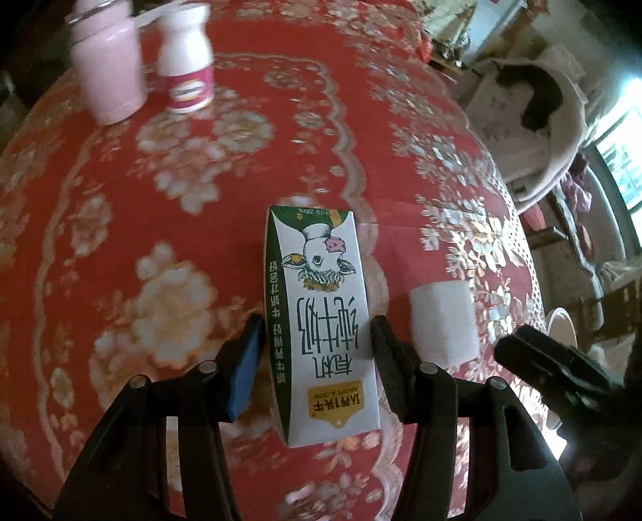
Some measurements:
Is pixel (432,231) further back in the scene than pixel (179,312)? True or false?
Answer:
True
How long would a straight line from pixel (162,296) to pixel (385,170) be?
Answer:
About 20.4 cm
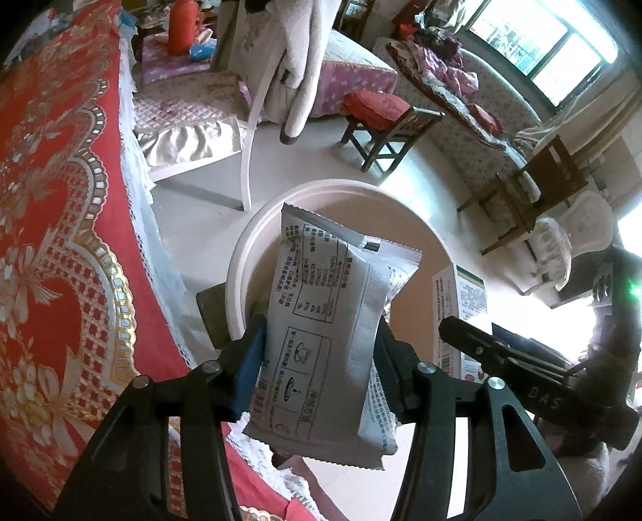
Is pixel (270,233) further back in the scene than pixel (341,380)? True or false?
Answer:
True
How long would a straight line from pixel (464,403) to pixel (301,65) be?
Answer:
About 60.0 cm
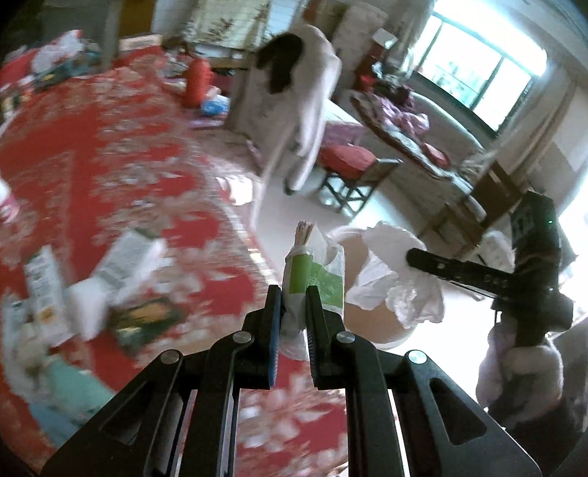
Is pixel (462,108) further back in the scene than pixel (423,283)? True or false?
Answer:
True
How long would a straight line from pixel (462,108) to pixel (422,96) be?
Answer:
About 59.3 cm
